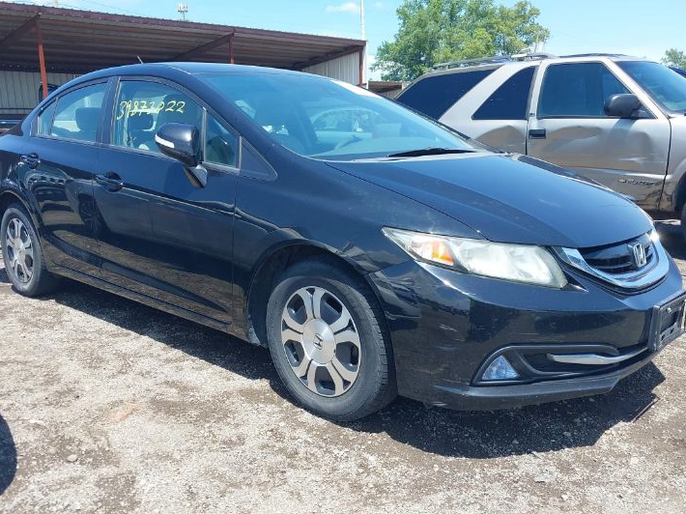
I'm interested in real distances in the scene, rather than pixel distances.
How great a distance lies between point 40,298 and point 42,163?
107 cm

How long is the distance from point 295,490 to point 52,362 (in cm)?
186

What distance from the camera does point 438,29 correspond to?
2527 inches

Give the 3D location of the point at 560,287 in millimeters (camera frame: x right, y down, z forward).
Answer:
(840, 117, 2472)

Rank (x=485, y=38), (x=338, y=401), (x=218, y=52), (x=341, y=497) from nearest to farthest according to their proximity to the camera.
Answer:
(x=341, y=497) → (x=338, y=401) → (x=218, y=52) → (x=485, y=38)

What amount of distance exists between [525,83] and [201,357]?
14.6 ft

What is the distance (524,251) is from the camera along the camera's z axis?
2483 millimetres

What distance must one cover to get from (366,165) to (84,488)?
1.77 meters

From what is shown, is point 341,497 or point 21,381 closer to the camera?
point 341,497

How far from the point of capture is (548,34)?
70833 millimetres

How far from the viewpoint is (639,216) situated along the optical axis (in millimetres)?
3071

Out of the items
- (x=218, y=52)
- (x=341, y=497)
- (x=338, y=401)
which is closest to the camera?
(x=341, y=497)

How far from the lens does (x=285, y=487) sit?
2.41 m

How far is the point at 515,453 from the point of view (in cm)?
268

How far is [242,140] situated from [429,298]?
1282 mm

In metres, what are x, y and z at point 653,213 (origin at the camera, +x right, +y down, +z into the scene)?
(2.85, -0.40, 5.90)

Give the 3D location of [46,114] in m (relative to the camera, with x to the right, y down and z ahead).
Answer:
(-2.12, -1.02, 4.48)

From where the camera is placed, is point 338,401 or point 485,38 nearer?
point 338,401

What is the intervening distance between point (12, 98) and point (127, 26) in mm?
11101

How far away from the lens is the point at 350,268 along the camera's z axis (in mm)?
2670

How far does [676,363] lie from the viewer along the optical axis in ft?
11.8

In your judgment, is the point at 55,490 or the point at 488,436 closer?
the point at 55,490

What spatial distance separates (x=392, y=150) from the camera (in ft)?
10.9
